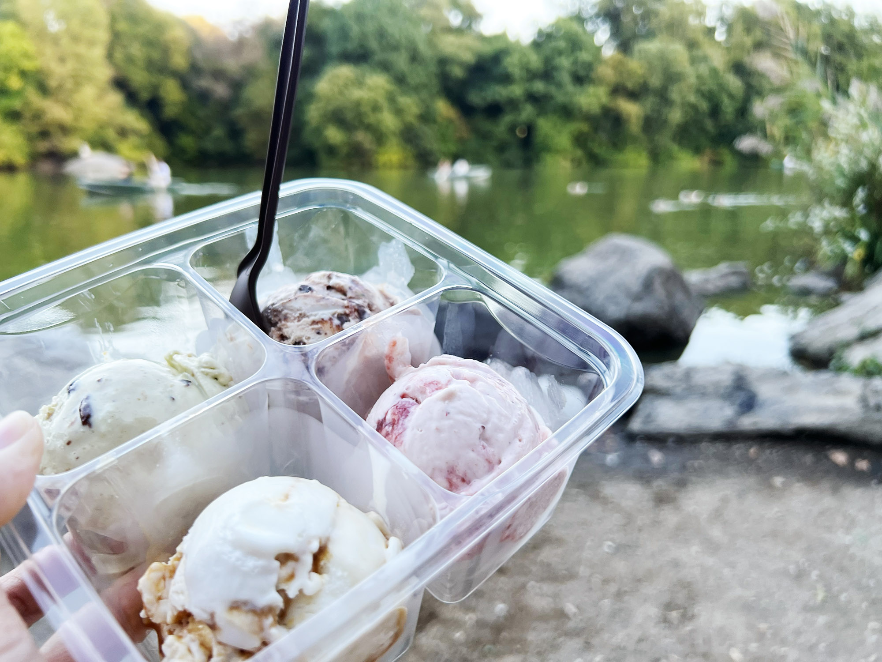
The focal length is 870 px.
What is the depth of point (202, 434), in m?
0.257
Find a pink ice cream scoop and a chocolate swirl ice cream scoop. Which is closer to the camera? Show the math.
Pink ice cream scoop: at (455, 419), depth ≈ 25.9 cm
Chocolate swirl ice cream scoop: at (322, 306), depth ≈ 28.7 cm
Comparison: 25.9 < 28.7
Answer: pink ice cream scoop
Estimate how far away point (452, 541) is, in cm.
23.5
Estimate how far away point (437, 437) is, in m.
0.258
